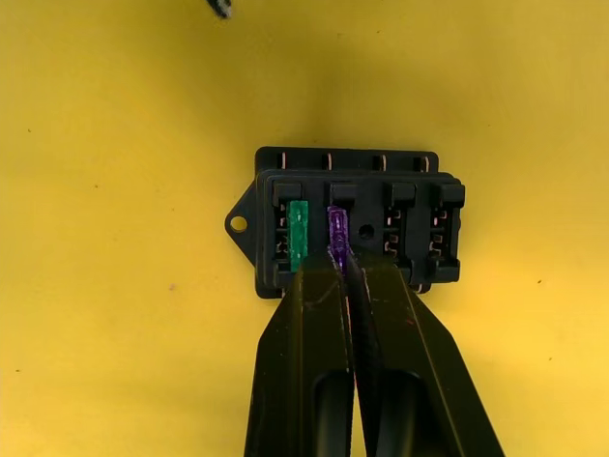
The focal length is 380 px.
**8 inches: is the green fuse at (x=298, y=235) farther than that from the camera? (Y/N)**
N

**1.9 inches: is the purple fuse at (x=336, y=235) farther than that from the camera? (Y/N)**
Y

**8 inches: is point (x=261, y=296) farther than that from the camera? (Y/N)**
N

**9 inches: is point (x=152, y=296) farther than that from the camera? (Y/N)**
N

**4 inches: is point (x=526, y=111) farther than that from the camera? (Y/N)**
Y

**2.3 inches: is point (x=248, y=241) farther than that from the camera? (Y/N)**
Y

